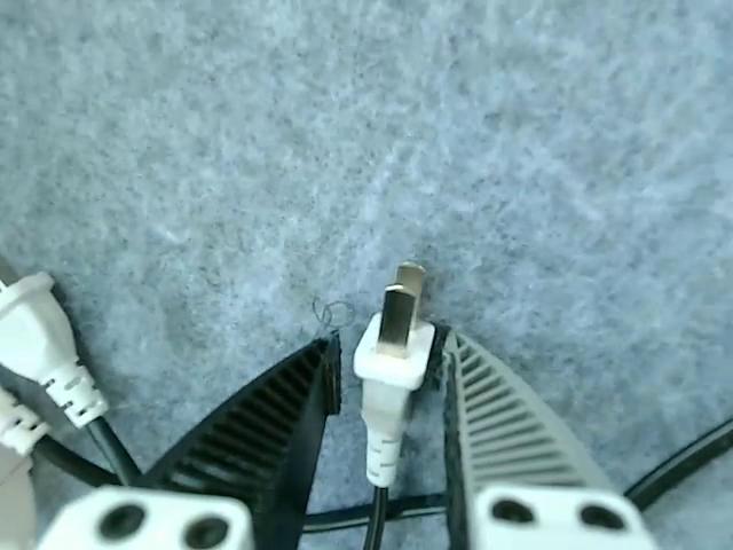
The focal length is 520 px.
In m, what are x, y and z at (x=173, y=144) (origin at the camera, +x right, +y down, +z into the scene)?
(-0.051, -0.034, 0.136)

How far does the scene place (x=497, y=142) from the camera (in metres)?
0.124

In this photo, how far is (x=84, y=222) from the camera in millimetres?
147

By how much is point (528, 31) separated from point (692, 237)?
0.063m

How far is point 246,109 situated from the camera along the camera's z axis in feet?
0.427

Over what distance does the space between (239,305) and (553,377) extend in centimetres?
9.0

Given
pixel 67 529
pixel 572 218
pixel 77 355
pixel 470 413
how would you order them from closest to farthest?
1. pixel 67 529
2. pixel 470 413
3. pixel 572 218
4. pixel 77 355

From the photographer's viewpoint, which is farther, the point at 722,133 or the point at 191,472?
the point at 722,133

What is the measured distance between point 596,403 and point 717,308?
0.128ft

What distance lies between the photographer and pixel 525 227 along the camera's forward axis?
0.427 ft

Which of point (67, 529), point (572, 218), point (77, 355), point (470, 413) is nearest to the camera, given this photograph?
point (67, 529)

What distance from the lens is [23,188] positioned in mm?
146

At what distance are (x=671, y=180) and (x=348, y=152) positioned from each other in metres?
0.077

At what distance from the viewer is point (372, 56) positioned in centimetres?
12.2

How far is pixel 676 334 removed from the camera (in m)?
0.133

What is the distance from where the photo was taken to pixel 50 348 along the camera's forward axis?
0.503 ft

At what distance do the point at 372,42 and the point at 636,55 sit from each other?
59 millimetres

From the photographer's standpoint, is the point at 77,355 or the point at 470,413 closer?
the point at 470,413

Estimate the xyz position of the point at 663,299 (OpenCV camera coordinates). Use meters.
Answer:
(0.075, 0.007, 0.131)

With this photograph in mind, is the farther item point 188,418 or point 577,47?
point 188,418

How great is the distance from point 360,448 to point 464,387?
0.220 ft

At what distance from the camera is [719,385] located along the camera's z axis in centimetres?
13.6

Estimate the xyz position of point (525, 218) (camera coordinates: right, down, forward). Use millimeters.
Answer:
(40, -14, 129)
